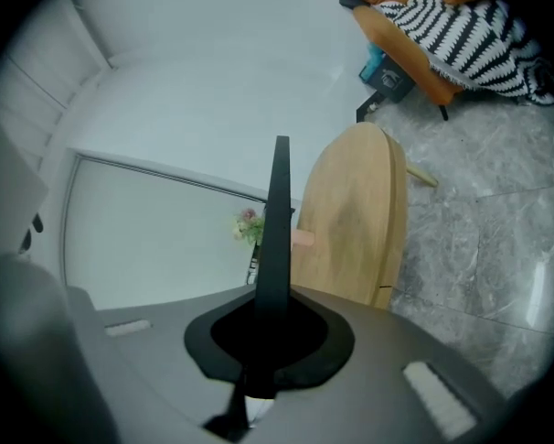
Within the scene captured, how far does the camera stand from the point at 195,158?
60.2 cm

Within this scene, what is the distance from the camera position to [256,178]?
0.66 m

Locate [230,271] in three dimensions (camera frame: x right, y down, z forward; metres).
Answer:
(-0.299, 0.324, 0.851)

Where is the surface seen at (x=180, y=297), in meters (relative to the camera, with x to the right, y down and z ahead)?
(-0.665, 0.529, 0.779)

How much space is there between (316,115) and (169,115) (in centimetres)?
88.2

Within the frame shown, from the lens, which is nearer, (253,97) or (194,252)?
(253,97)

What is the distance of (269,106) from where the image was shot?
2.121 ft

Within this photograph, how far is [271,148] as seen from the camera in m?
0.67

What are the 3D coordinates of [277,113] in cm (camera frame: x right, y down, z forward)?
(0.5, -61.0, 65.7)

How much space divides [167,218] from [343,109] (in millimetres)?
1380

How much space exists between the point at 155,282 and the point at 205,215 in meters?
0.62

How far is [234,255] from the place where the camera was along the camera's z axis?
0.86 m

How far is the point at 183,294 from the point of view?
0.78 metres

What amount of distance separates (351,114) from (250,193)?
0.89 m

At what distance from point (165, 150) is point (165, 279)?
82.1cm

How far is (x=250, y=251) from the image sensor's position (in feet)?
2.86

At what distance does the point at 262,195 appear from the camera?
873mm

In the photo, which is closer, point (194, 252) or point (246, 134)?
point (246, 134)

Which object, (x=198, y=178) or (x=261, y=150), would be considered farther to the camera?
(x=198, y=178)

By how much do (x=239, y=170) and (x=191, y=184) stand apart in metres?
0.39

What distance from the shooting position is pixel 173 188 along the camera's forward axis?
29.69 inches
